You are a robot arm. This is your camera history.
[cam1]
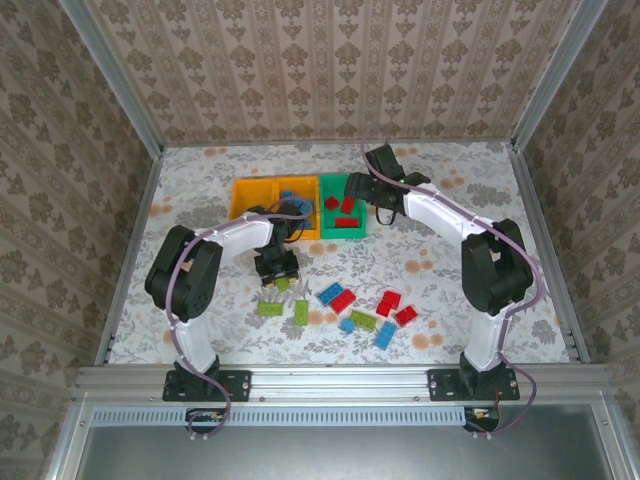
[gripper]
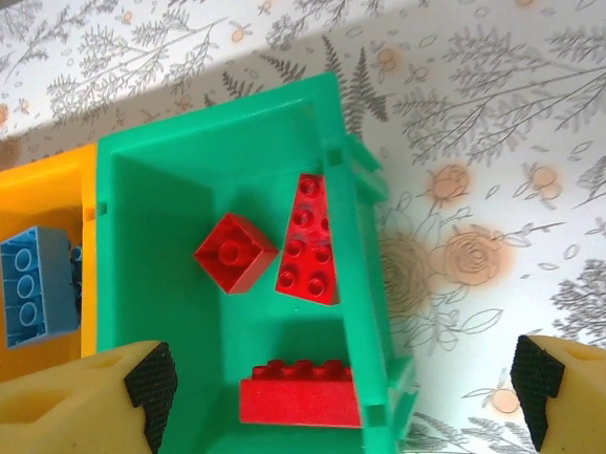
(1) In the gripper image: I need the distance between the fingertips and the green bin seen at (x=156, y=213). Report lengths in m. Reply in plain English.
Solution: From the fingertips, the distance to the green bin seen at (x=156, y=213) comes to 0.153 m.
